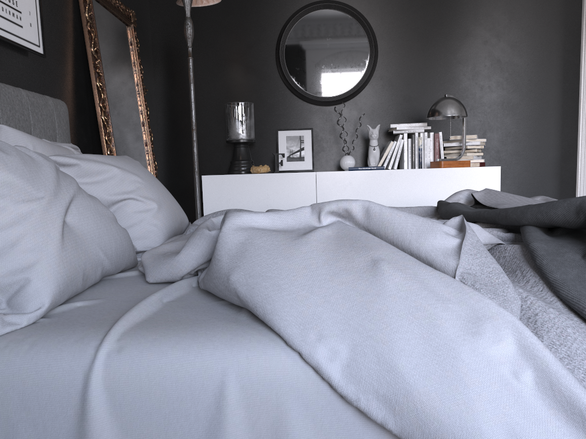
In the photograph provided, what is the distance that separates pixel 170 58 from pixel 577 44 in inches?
145

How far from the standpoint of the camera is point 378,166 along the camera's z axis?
14.3 feet

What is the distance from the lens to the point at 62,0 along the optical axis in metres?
2.93

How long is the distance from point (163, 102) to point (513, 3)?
3272 mm

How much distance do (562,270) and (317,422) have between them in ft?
1.94

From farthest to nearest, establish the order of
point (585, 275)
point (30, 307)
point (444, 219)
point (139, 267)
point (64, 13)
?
point (64, 13), point (444, 219), point (139, 267), point (30, 307), point (585, 275)

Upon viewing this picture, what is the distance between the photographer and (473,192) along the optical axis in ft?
8.05

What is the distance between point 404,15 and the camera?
455 cm

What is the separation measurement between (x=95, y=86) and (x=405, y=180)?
2.37 meters

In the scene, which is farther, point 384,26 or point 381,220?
point 384,26

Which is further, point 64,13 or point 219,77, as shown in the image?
point 219,77

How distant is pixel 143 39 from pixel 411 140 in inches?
97.5

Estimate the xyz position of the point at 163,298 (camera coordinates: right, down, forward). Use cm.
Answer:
(-32, 17, 125)

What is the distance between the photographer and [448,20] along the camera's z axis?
179 inches

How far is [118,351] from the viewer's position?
0.98 meters

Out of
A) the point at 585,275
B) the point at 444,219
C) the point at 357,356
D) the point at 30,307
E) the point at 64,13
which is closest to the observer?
the point at 357,356

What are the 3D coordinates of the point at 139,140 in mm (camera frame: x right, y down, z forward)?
(-1173, -681, 3887)

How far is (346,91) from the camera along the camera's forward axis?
4.61 metres

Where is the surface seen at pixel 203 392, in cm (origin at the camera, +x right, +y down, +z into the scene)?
(-17, 31, 96)

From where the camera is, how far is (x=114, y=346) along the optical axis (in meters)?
0.99

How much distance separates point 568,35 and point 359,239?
4.43m

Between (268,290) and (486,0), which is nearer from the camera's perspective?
(268,290)

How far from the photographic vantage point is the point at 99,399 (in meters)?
0.96
